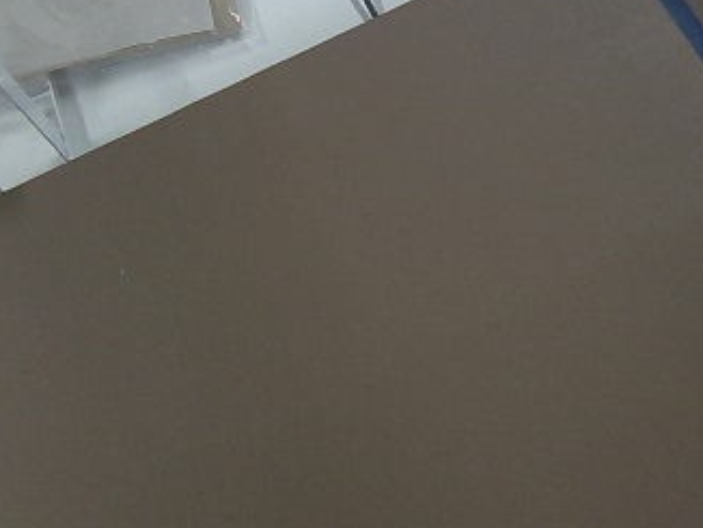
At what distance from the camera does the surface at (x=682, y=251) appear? 0.443 m
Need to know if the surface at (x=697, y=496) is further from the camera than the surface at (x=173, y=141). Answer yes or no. no
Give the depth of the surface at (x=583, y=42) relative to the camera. 0.483 m
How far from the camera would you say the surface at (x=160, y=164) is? 0.492 m
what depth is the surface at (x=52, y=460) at 0.451 m
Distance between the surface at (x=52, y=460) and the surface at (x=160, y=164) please 0.146 m
